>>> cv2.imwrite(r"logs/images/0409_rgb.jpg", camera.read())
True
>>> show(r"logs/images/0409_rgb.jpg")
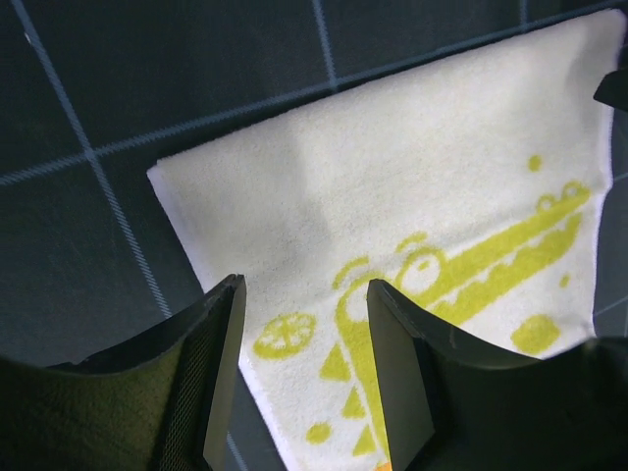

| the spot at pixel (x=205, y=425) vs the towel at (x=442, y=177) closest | spot at pixel (x=205, y=425) |
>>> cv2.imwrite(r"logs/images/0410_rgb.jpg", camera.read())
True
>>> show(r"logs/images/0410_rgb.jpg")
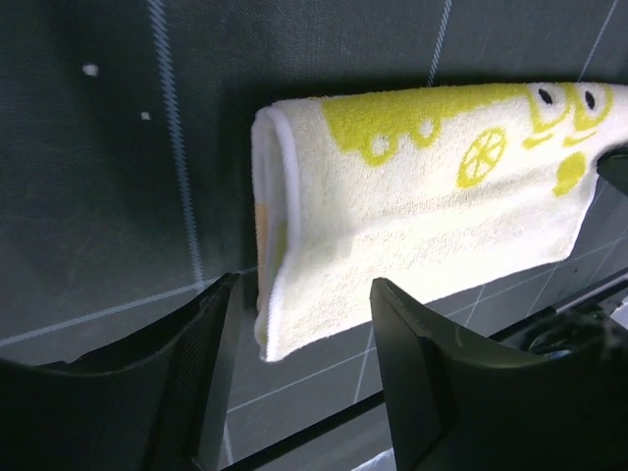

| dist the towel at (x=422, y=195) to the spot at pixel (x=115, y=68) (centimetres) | 11.8 |
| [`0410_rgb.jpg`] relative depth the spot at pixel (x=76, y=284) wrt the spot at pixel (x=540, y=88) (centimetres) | -3.9 |
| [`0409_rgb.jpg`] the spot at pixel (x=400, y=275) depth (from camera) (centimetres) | 21.4 |
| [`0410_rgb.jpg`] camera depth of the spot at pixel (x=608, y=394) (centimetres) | 3.6 |
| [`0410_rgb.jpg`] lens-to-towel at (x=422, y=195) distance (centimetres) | 16.1 |
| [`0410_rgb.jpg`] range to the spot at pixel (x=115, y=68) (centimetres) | 10.5 |
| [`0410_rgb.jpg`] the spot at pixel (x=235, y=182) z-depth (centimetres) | 14.4 |
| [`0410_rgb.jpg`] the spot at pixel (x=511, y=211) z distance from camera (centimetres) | 21.5 |
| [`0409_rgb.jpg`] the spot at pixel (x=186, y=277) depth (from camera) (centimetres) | 17.6 |
